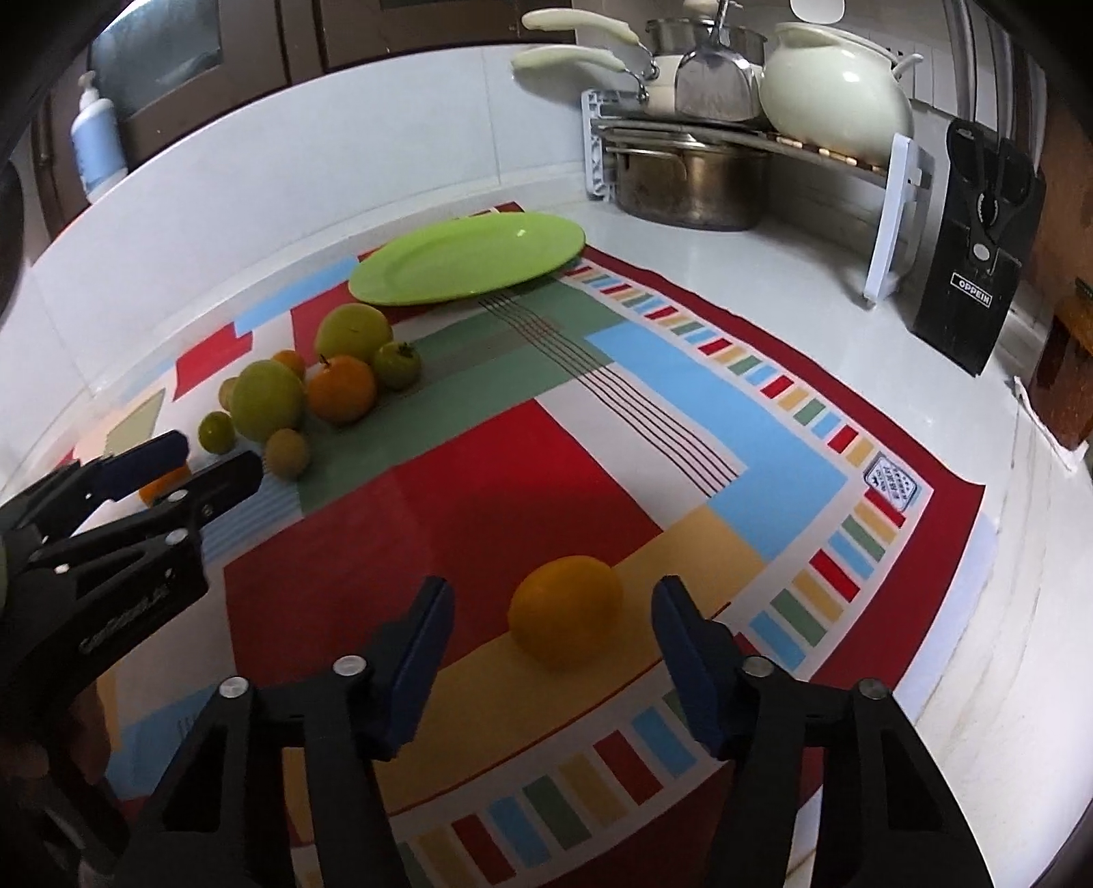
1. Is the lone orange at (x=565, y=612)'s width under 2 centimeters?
No.
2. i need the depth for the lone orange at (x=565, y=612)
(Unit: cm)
11.8 centimeters.
